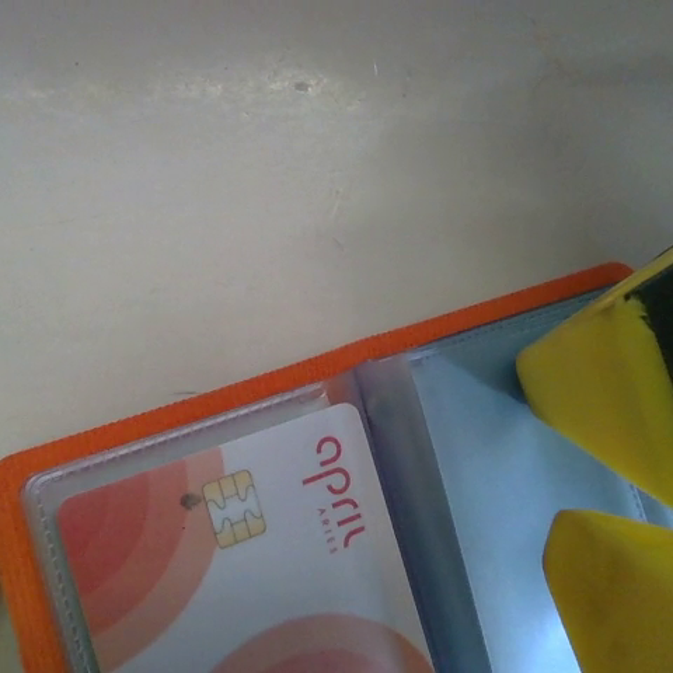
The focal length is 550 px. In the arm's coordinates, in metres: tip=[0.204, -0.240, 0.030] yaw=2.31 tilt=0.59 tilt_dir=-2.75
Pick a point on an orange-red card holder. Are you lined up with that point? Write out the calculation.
Orange-red card holder: pixel (468, 463)
Where the gripper would land: (262, 534)
Error right in the picture ~ 0.042 m
Error up in the picture ~ 0.010 m
Picture right, in the arm's axes = (cos(yaw), sin(yaw)) = (cos(2.31), sin(2.31)) = (-0.674, 0.739)
Picture up, in the arm's axes = (-sin(yaw), cos(yaw)) = (-0.739, -0.674)
Move = error right * picture right + error up * picture up = 0.042 * (-0.674, 0.739) + 0.010 * (-0.739, -0.674) = (-0.036, 0.024) m
Target = tip + move = (0.204, -0.240) + (-0.036, 0.024) = (0.168, -0.216) m
Distance to move = sqrt((-0.036)**2 + 0.024**2) = 0.043 m
Lined up (within 0.02 m)? 0.043 >= 0.02, so no
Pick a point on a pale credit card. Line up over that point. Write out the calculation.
Pale credit card: pixel (271, 562)
Where the gripper would land: (262, 534)
Error right in the picture ~ 0.001 m
Error up in the picture ~ -0.005 m
Picture right, in the arm's axes = (cos(yaw), sin(yaw)) = (cos(2.31), sin(2.31)) = (-0.674, 0.739)
Picture up, in the arm's axes = (-sin(yaw), cos(yaw)) = (-0.739, -0.674)
Move = error right * picture right + error up * picture up = 0.001 * (-0.674, 0.739) + (-0.005) * (-0.739, -0.674) = (0.003, 0.004) m
Target = tip + move = (0.204, -0.240) + (0.003, 0.004) = (0.207, -0.236) m
Distance to move = sqrt(0.003**2 + 0.004**2) = 0.005 m
Already lined up (within 0.02 m)? 0.005 < 0.02, so yes
